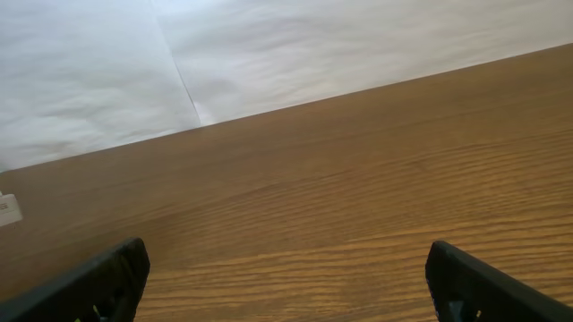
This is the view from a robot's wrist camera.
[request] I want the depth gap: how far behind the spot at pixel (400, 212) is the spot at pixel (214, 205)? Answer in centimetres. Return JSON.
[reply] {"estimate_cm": 9.3}
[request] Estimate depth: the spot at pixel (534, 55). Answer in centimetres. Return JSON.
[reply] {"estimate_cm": 56.4}
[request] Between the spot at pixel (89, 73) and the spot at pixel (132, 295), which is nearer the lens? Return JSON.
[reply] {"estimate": "spot at pixel (132, 295)"}
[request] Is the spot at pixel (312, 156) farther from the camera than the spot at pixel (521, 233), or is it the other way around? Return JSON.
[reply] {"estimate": "spot at pixel (312, 156)"}
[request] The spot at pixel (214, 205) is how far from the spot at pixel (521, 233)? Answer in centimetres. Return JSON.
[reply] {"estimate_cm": 35.4}
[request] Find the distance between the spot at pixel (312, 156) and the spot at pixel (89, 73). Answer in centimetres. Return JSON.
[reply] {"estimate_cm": 49.5}
